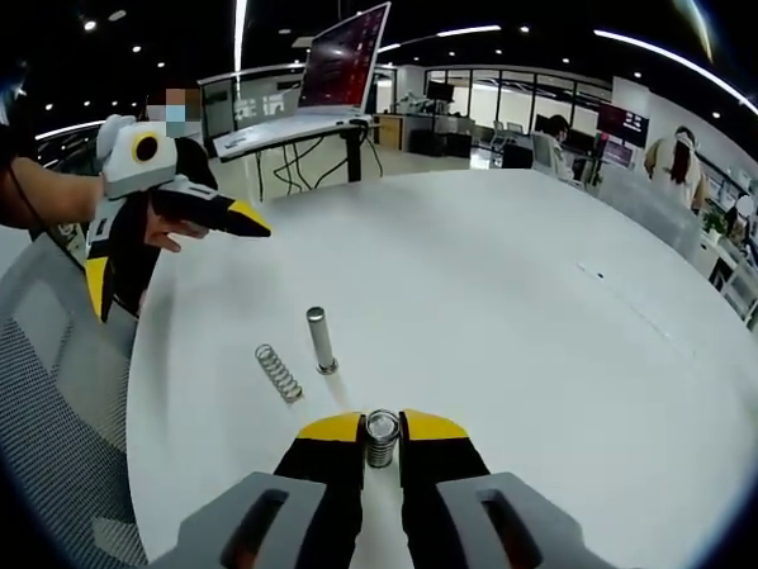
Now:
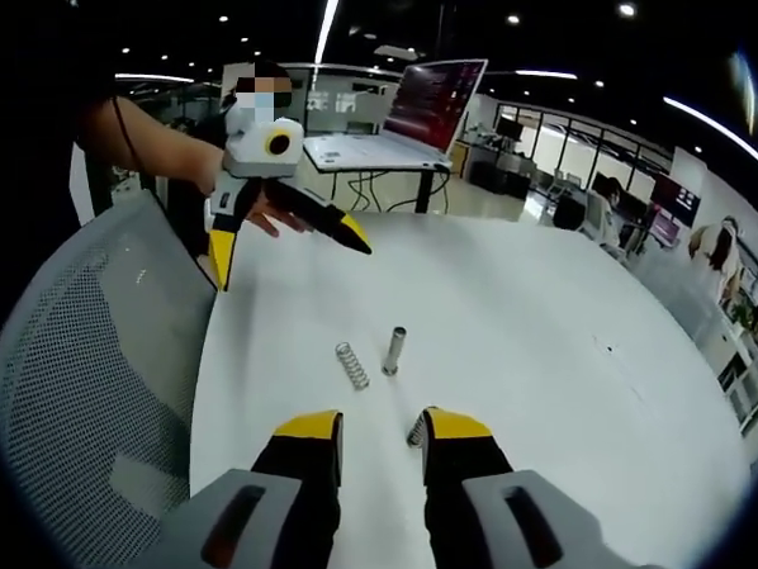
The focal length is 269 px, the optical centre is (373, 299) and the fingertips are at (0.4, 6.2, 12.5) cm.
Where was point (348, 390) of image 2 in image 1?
[281, 404]
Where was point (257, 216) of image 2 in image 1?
[158, 236]
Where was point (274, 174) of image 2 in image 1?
[153, 183]
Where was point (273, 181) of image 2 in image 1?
[155, 192]
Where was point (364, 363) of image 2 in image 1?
[292, 366]
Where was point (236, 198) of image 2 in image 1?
[113, 221]
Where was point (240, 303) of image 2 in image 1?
[157, 324]
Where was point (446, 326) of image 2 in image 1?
[395, 293]
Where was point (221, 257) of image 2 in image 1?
[94, 286]
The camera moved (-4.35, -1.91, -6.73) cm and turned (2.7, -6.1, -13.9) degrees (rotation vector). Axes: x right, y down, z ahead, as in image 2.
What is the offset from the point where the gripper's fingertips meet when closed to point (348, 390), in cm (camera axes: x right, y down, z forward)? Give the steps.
Match in image 1: (281, 404)
Lens distortion: too large to triangulate
Estimated depth ≈ 24.5 cm
Right of the camera ≈ -2.3 cm
Down from the camera ≈ 8.7 cm
From the fingertips = (right, down, depth) - fingertips = (-2.3, 8.7, 24.5) - (0.4, 6.2, 12.5) = (-2.7, 2.5, 12.0) cm
Between the fingers? no
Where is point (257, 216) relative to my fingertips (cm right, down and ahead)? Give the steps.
Match in image 1: (158, 236)
Lens distortion: too large to triangulate
Estimated depth ≈ 28.8 cm
Right of the camera ≈ -13.7 cm
Down from the camera ≈ -9.9 cm
From the fingertips = (right, down, depth) - fingertips = (-13.7, -9.9, 28.8) - (0.4, 6.2, 12.5) = (-14.1, -16.1, 16.3) cm
Between the fingers? no
